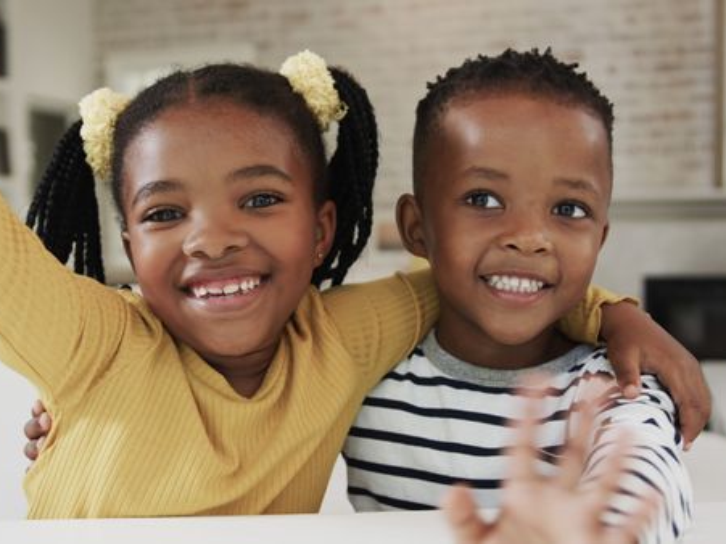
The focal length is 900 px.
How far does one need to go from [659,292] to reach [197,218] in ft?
14.8

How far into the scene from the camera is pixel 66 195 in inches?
42.9

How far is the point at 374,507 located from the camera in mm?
1157

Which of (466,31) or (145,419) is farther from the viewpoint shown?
(466,31)

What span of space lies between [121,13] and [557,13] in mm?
2932

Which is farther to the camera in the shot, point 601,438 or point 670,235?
point 670,235

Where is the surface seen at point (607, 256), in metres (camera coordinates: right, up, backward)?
(1.38, 0.09, -5.13)

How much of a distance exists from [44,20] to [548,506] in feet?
19.0

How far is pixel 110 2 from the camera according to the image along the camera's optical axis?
20.3 ft

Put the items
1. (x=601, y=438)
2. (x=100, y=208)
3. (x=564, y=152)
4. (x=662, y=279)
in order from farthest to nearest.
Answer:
(x=662, y=279) > (x=100, y=208) > (x=564, y=152) > (x=601, y=438)

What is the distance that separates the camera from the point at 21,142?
16.9ft

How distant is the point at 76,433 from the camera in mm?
866

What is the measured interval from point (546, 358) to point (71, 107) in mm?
5451

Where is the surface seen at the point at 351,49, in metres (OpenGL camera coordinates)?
(-0.07, 1.41, -5.70)

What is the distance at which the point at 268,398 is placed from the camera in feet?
3.16

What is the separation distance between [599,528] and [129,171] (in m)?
0.62

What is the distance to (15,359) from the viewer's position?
0.76m

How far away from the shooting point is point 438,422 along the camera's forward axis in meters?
1.09

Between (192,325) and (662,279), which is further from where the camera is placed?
(662,279)

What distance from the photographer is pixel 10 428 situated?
1.54m

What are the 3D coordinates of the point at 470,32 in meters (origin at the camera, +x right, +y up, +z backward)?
(0.65, 1.45, -5.47)

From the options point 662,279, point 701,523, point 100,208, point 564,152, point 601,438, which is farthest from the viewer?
point 662,279

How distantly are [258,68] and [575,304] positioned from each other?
0.46m
